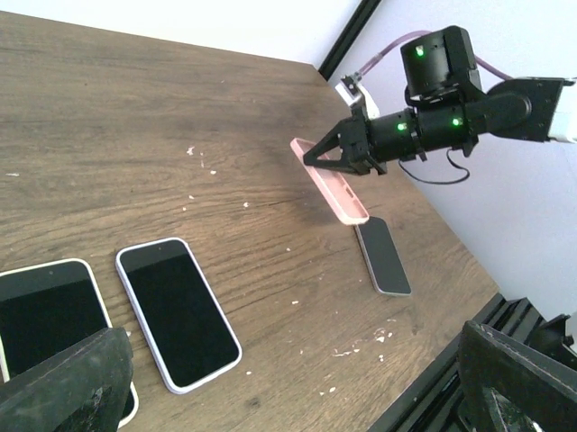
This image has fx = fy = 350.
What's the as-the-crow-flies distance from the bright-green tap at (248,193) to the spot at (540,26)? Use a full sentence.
The camera can't see the bright-green tap from here.
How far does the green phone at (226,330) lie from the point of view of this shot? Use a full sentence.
I'd need a view that shows the green phone, and this one doesn't.
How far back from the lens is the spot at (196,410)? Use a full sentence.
The distance between the lens and the spot at (196,410) is 305mm.
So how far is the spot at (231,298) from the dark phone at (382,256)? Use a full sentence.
From the spot at (231,298) to the dark phone at (382,256) it is 272mm.
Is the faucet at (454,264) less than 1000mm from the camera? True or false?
I'd need a view that shows the faucet, and this one doesn't.
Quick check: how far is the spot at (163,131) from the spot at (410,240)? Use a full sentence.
From the spot at (163,131) to the spot at (410,240) it is 455mm.
